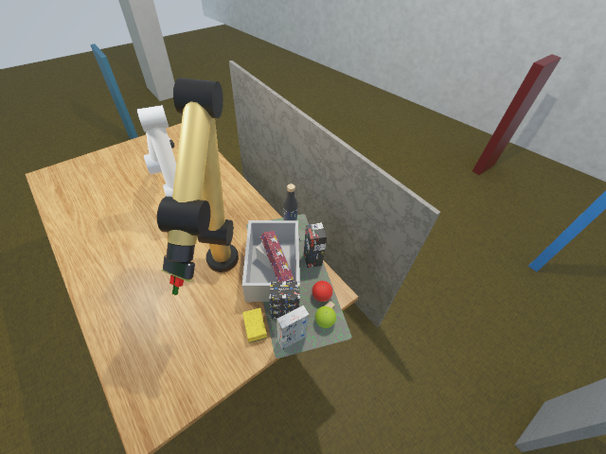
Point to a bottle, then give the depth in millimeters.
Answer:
(290, 204), 1339 millimeters

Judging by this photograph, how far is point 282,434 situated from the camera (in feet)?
5.103

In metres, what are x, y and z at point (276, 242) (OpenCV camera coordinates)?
(-0.103, 0.060, 1.247)

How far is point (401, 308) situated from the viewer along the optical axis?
6.598ft

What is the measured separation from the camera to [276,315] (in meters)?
1.154

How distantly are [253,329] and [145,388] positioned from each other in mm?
367

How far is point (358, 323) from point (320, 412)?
53.4 centimetres

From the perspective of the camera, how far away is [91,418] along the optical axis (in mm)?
1562

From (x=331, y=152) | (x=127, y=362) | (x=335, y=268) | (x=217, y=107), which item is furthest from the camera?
(x=335, y=268)

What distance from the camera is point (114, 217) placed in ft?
4.766

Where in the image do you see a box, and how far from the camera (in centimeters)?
(314, 245), 121.3 centimeters

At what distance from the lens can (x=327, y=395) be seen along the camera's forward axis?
1674 mm

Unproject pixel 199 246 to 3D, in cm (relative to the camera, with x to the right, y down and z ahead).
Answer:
(-43.6, 8.2, 137.0)

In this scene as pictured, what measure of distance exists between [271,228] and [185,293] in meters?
0.414

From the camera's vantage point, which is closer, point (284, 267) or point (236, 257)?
point (284, 267)

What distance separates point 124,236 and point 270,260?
659mm

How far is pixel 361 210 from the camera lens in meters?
1.528

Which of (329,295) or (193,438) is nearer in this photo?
(329,295)

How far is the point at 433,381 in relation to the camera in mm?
1742
